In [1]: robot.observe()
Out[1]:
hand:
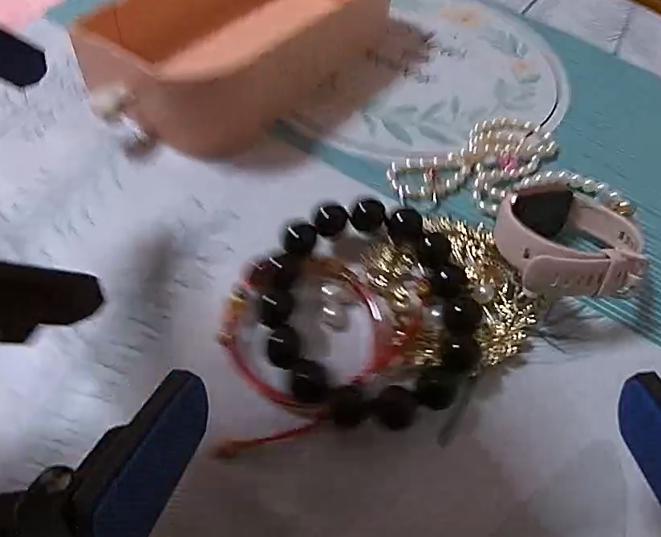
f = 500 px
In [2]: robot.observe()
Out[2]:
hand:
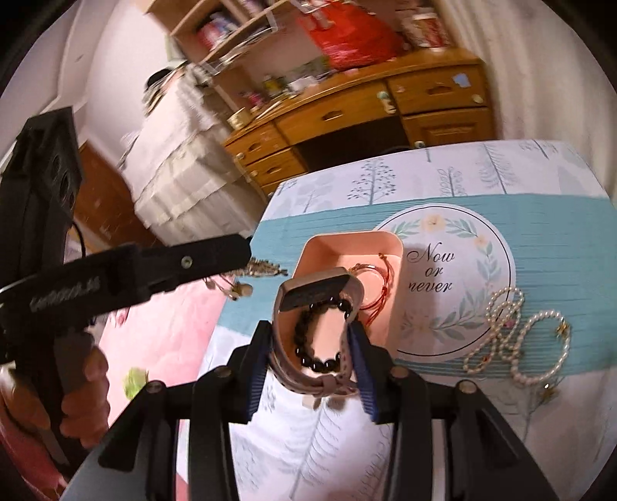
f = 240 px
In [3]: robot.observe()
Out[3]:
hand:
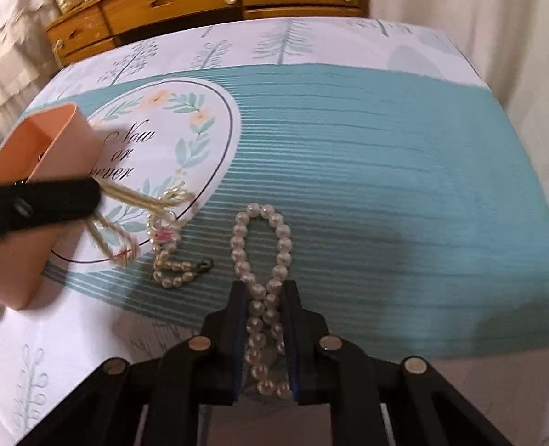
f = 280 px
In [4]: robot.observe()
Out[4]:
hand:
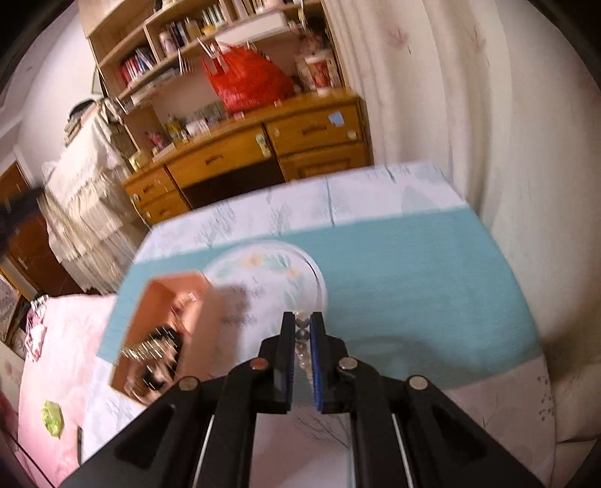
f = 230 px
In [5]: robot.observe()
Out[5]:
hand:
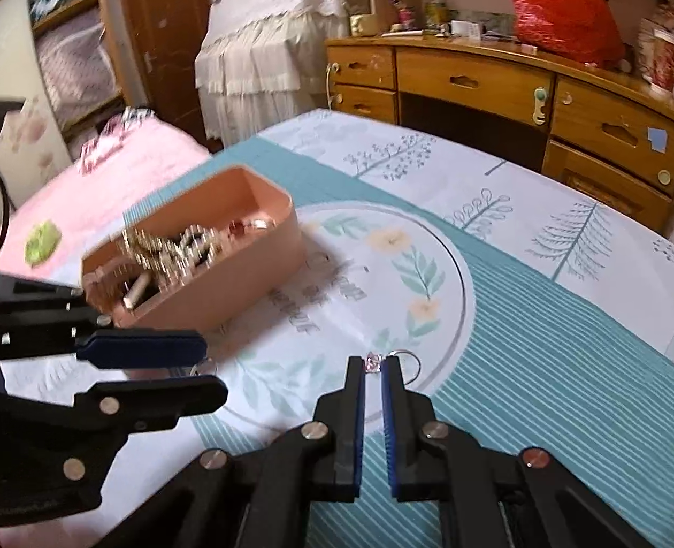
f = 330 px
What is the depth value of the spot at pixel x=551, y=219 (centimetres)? About 23.2 cm.
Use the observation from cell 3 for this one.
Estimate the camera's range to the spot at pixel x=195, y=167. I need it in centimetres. The depth is 17.9 cm.
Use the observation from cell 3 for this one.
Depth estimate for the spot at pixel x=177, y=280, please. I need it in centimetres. 13.9 cm or so.
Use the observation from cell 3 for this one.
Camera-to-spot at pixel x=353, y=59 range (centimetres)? 22.7 cm from the camera.
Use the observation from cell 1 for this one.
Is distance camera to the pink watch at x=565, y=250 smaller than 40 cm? yes
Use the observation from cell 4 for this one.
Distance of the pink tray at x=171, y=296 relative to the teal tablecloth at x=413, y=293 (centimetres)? My estimate is 32.9 cm.
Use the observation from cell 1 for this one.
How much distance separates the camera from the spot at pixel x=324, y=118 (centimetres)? Looks like 25.6 cm.
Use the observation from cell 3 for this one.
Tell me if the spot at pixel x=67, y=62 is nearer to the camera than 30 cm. no
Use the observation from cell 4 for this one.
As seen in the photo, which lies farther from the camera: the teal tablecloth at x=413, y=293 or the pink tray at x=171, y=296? The pink tray is the farther one.
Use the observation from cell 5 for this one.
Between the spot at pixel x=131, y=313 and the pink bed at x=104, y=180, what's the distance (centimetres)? Around 112.0 cm, point to point.
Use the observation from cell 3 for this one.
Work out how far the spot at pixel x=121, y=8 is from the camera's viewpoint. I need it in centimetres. Looks like 61.9 cm.
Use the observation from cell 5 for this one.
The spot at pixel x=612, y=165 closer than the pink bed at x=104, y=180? yes
